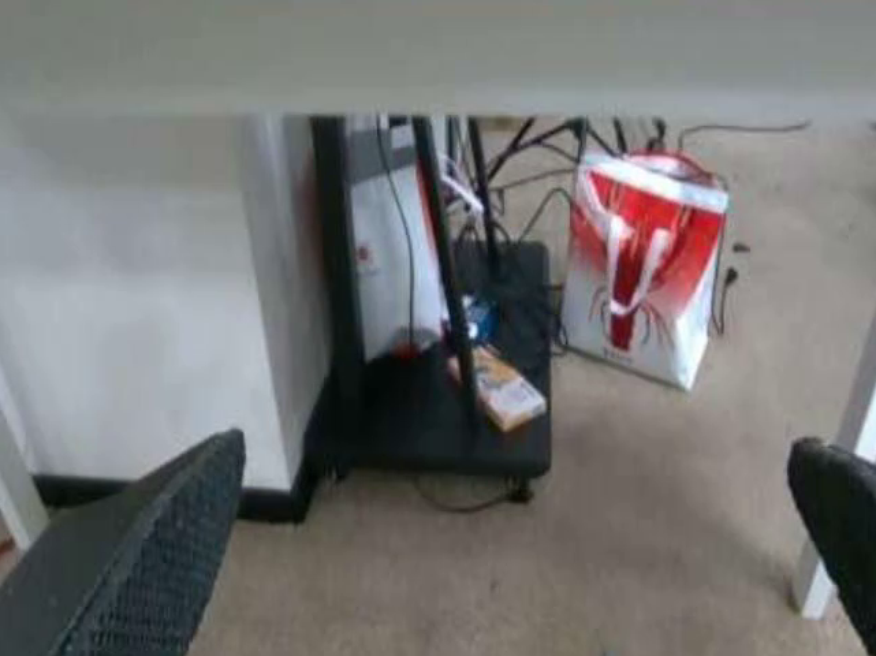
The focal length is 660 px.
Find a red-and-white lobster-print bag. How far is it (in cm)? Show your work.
Location: (648, 213)
Edges: (568, 255), (713, 276)
Size in pixels = sqrt((713 - 568)**2 + (276 - 255)**2) = 147 px
Real size ~ 27.9 cm
Depth = focal length * real size / size in pixels = 660 * 27.9 / 147 = 125.3 cm
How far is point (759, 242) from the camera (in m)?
1.780
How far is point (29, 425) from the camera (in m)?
1.063
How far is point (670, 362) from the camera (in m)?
1.309
